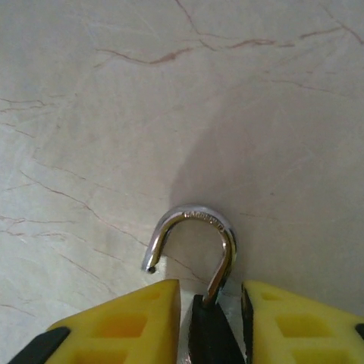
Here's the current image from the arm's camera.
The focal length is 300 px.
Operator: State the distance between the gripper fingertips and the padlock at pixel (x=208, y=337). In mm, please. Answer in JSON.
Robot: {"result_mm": 14}
